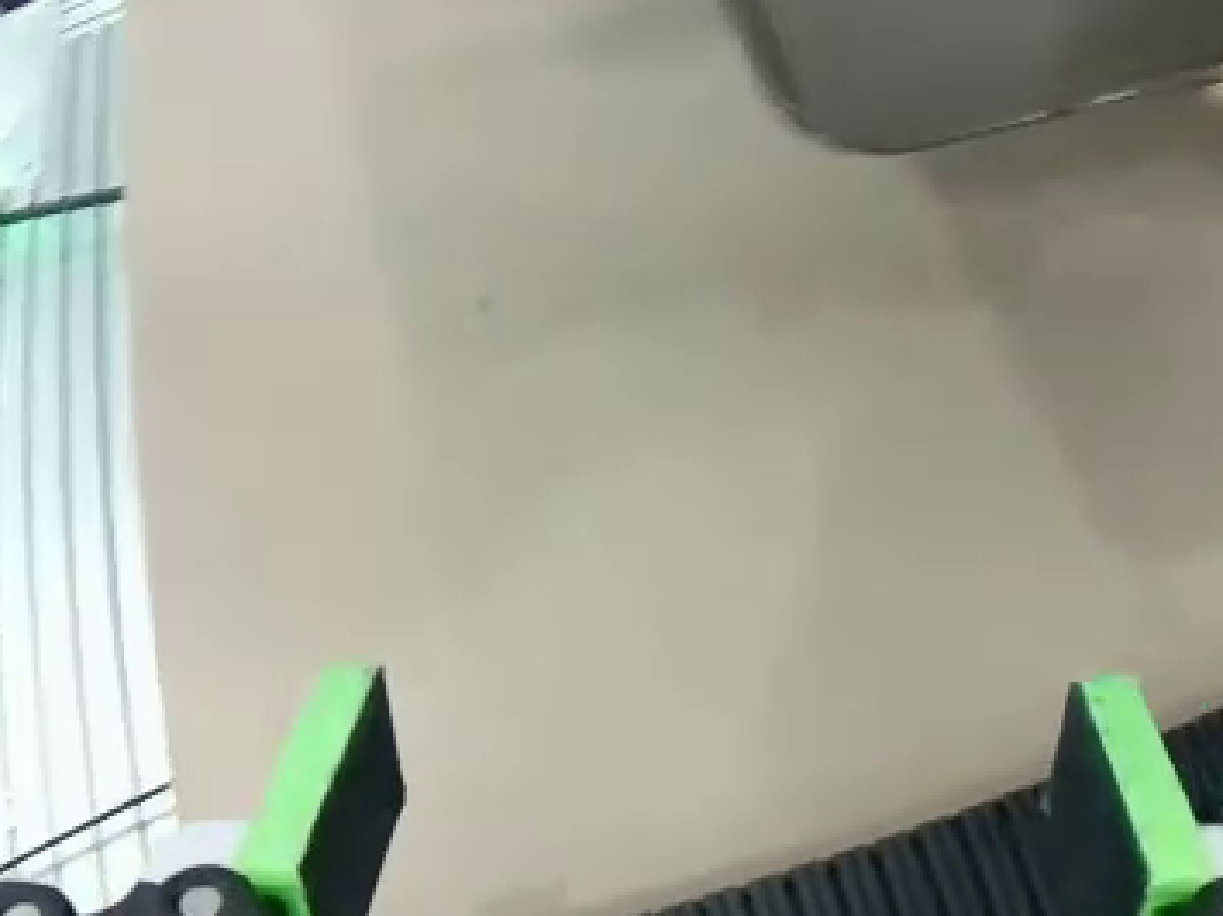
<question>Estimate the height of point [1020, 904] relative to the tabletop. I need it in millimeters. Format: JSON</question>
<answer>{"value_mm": 16}</answer>
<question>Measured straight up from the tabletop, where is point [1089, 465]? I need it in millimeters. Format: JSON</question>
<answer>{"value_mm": 0}</answer>
